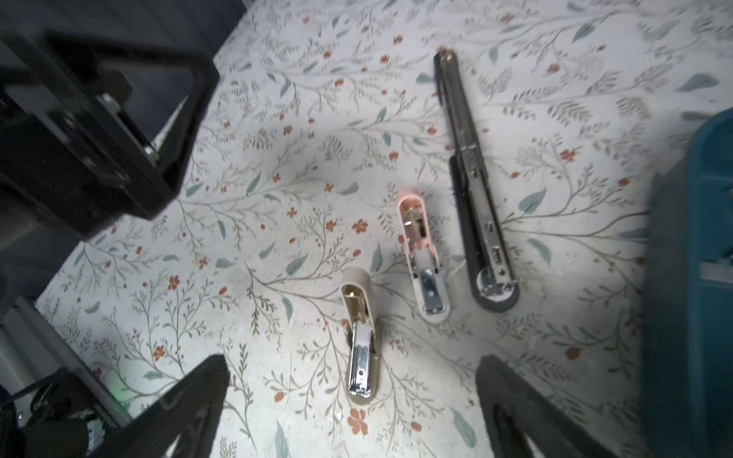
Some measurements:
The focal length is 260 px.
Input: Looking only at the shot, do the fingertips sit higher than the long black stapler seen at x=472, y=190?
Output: no
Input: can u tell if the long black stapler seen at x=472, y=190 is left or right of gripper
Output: right
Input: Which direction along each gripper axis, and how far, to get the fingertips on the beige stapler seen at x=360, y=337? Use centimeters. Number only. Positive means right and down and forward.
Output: (0.8, 9.9, 9.8)
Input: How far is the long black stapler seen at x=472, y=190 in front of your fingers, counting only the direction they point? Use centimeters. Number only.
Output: 16.4
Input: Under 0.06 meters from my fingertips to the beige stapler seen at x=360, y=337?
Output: no
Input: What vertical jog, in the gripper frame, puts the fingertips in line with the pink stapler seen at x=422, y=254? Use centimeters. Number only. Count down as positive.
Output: 4.1
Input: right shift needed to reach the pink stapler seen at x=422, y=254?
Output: yes
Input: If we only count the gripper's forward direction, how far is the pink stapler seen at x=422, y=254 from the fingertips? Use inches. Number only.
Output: 5.3
